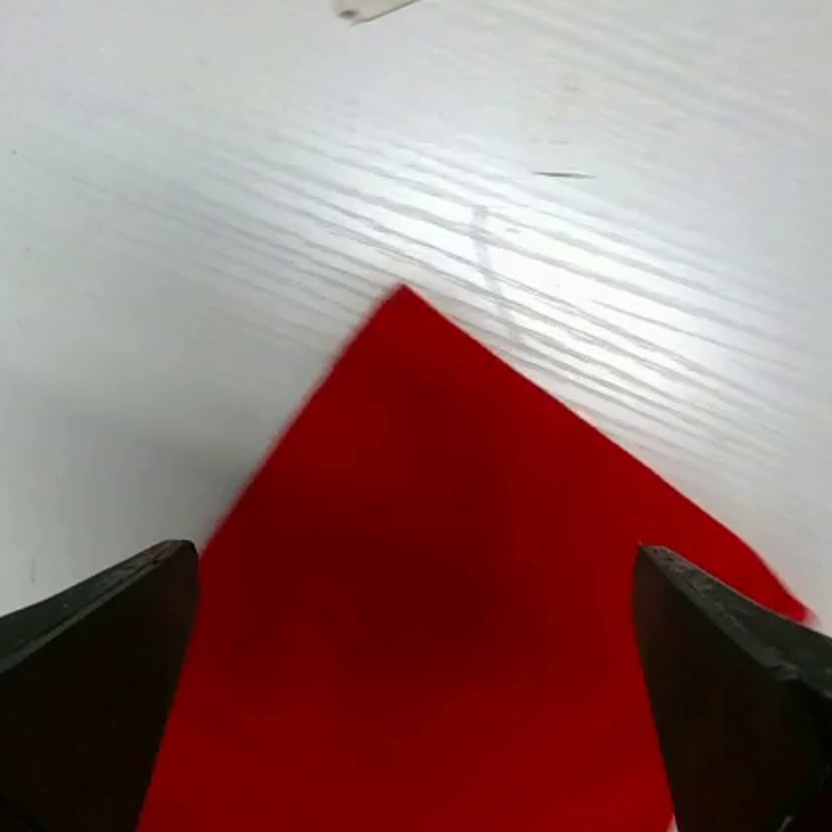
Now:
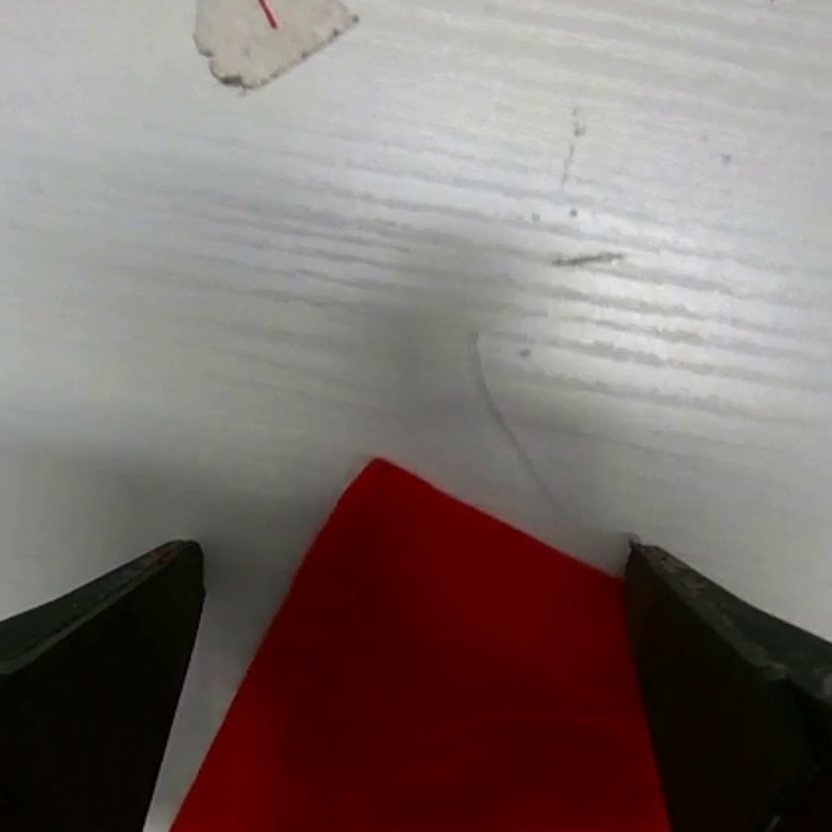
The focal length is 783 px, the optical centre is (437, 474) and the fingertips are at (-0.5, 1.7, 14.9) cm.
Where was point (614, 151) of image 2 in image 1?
[589, 106]
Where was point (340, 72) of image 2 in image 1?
[418, 26]
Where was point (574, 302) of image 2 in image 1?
[551, 203]
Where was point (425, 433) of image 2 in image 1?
[438, 276]
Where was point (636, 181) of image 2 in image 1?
[604, 128]
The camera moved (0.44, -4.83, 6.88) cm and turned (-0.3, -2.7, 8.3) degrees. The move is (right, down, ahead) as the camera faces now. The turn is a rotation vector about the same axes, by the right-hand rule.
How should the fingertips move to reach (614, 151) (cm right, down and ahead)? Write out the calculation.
Match in image 1: (589, 106)
Lens distortion: small
Corrected for the turn = (589, 106) rotated by (0.3, 2.7, -8.3) degrees = (572, 77)
Shift in y = 77 − 151 = -74 px
Pixels from centre = 77 − 474 = -397 px
Depth = (focal length × move down − pixels from centre × move ahead) / shift = (783 × (-4.83) − (-397) × 6.88) / (-74) = (-3781.89 − (-2731.36)) / (-74) = -1050.53 / (-74) = 14.2 cm
Right of the camera = (x − centre x) × depth / focal length = (614 − 437) × 14.2 / 783 = 3.2 cm
Down from the camera = (y − centre y) × depth / focal length = (151 − 474) × 14.2 / 783 = -5.9 cm
Offset = (right, down, depth) − fingertips = (3.2, -5.9, 14.2) − (-0.5, 1.7, 14.9) = (3.7, -7.6, -0.7) cm
If I closed now, would that point be between the fingertips? no
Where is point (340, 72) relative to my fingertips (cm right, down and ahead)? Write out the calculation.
Match in image 1: (418, 26)
Lens distortion: small
Corrected for the turn = (418, 26) rotated by (0.3, 2.7, -8.3) degrees = (390, 26)
Shift in x = 390 − 340 = 50 px
Pixels from centre = 390 − 437 = -47 px
Depth = (focal length × move right − pixels from centre × move ahead) / shift = (783 × 0.44 − (-47) × 6.88) / 50 = (344.52 − (-323.36)) / 50 = 667.88 / 50 = 13.4 cm
Right of the camera = (x − centre x) × depth / focal length = (340 − 437) × 13.4 / 783 = -1.7 cm
Down from the camera = (y − centre y) × depth / focal length = (72 − 474) × 13.4 / 783 = -6.9 cm
Offset = (right, down, depth) − fingertips = (-1.7, -6.9, 13.4) − (-0.5, 1.7, 14.9) = (-1.2, -8.6, -1.5) cm
If I closed now, would that point be between the fingertips? no
